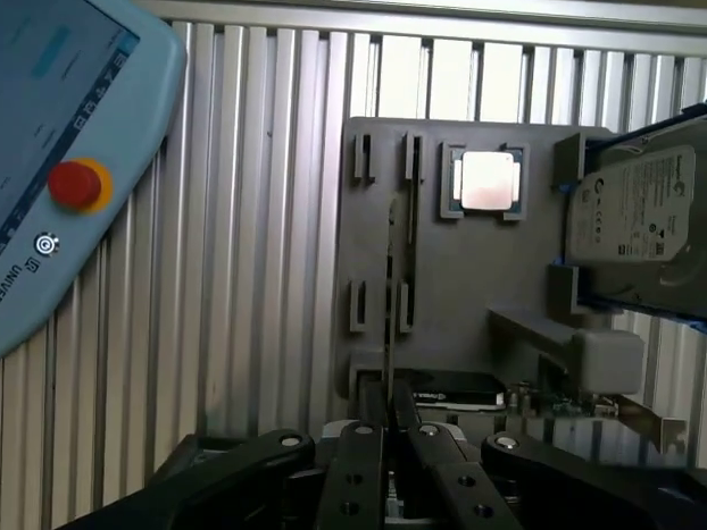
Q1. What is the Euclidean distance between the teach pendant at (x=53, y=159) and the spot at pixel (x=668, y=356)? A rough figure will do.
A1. Approx. 0.49m.

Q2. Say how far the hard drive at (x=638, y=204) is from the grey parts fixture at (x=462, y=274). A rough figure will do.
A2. Approx. 0.12m.

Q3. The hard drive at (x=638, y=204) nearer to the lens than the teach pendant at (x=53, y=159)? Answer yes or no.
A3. Yes.

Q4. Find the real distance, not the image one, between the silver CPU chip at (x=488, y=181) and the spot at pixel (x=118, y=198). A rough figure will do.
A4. Approx. 0.26m.

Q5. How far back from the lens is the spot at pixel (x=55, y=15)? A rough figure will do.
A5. Approx. 0.30m.

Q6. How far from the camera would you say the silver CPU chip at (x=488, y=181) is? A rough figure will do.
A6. Approx. 0.33m.

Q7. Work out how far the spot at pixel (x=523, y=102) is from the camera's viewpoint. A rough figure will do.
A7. Approx. 0.35m.

